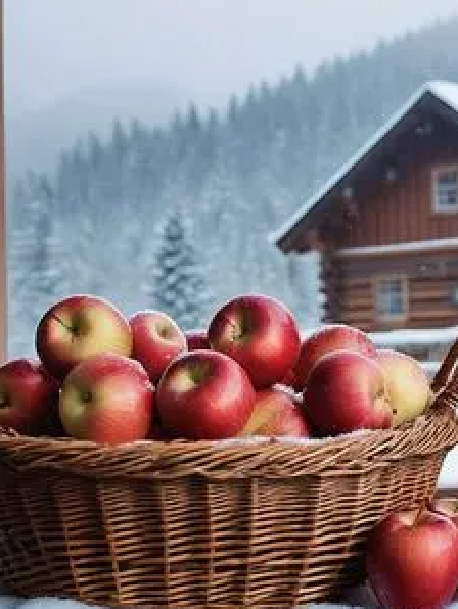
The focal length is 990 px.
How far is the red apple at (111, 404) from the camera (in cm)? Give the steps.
Endpoints: (57, 400), (153, 399)
Physical size ≈ 10.0 cm
Size in pixels = √((153 − 57)² + (400 − 399)²) = 96 px
Distance = focal length × physical size / size in pixels = 990 × 10.0 / 96 = 103.1 cm
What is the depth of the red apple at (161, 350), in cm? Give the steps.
Endpoints: (134, 313), (172, 361)
Physical size ≈ 7.5 cm
Size in pixels = √((172 − 134)² + (361 − 313)²) = 61 px
Distance = focal length × physical size / size in pixels = 990 × 7.5 / 61 = 121.7 cm
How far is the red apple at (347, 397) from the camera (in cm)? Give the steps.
Endpoints: (302, 401), (389, 401)
Physical size ≈ 9.5 cm
Size in pixels = 389 − 302 = 87 px
Distance = focal length × physical size / size in pixels = 990 × 9.5 / 87 = 108.1 cm
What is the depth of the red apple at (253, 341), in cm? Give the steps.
Endpoints: (220, 307), (292, 370)
Physical size ≈ 11.2 cm
Size in pixels = √((292 − 220)² + (370 − 307)²) = 96 px
Distance = focal length × physical size / size in pixels = 990 × 11.2 / 96 = 115.5 cm
